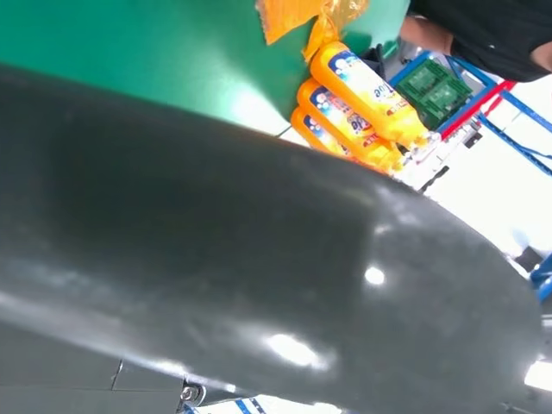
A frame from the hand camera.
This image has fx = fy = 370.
**How much distance lies between the surface at column 330, row 137 and the surface at column 444, row 110, point to point? Report lengths in cm.**
203.3cm

**How much distance lies between the surface at column 213, row 106 and the surface at column 388, row 142, point to point? Report lengths in cm.**
33.9cm

**How much distance lies between the surface at column 343, row 146 and the surface at column 457, row 90, point to point? Report lengths in cm.**
214.0cm

